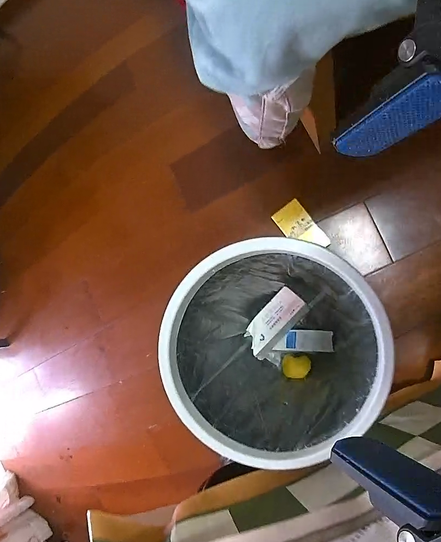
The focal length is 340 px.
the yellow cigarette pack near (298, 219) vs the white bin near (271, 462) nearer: white bin
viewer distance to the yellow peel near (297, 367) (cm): 51
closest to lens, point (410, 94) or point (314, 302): point (410, 94)
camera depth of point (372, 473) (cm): 7
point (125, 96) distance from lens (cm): 71
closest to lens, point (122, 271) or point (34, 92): point (122, 271)
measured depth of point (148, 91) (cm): 69
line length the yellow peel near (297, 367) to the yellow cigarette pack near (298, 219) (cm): 25
